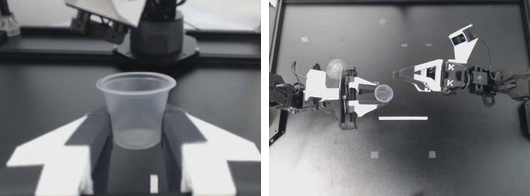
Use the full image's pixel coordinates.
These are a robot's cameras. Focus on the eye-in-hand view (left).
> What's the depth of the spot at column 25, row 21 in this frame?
Around 86.0 centimetres.
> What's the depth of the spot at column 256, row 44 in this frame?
Around 69.0 centimetres.
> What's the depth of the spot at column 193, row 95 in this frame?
Around 49.2 centimetres.
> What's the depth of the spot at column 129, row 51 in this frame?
Around 62.3 centimetres.
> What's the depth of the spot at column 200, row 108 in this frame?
Around 45.6 centimetres.
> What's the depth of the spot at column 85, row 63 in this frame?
Around 62.0 centimetres.
